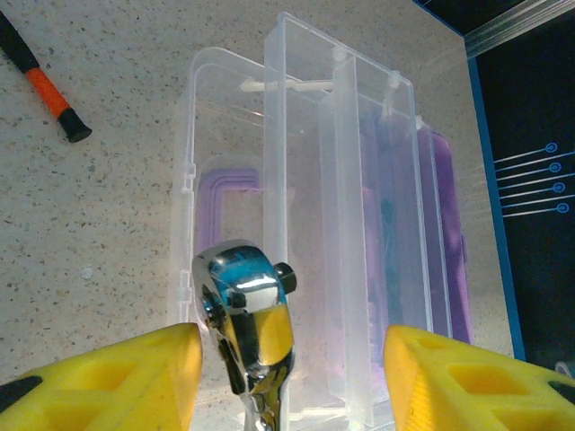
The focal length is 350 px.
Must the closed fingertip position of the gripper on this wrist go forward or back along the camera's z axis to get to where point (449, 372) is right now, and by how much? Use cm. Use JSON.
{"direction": "back", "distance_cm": 2.6}

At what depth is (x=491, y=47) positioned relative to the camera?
0.692 m

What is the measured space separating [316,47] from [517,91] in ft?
2.087

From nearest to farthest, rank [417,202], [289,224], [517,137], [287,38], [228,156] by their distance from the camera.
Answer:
[287,38], [417,202], [228,156], [289,224], [517,137]

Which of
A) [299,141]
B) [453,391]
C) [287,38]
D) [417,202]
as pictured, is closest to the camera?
[453,391]

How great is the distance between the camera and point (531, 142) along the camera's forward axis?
0.644m

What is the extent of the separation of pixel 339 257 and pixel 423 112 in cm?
40.7

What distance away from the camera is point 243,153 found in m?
0.319

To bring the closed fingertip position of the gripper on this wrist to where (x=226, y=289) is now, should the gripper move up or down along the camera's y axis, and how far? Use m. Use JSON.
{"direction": "up", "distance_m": 0.017}

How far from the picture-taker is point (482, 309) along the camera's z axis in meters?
0.553

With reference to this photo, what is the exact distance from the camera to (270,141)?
0.187 metres

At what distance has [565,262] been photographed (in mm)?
596

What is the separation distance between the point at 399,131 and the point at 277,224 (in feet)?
0.476

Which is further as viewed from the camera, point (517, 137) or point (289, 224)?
point (517, 137)

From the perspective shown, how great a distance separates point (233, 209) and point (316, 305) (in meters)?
0.127

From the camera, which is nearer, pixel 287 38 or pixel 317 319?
pixel 287 38

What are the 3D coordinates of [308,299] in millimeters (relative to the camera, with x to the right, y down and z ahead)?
(20, 82, 338)

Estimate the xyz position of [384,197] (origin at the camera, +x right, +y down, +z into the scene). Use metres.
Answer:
(0.072, -0.013, 0.260)

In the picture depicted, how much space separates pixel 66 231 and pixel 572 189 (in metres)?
0.733

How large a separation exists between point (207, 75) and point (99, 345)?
212 mm

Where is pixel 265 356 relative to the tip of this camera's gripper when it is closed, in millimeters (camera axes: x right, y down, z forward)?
(-7, -1, -10)

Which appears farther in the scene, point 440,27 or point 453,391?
point 440,27

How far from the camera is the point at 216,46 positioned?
1.046 ft

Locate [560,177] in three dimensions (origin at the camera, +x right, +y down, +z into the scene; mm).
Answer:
(479, -66, 608)

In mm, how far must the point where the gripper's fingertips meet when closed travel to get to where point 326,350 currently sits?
269

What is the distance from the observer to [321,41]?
0.694 feet

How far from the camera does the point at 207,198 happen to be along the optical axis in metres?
0.289
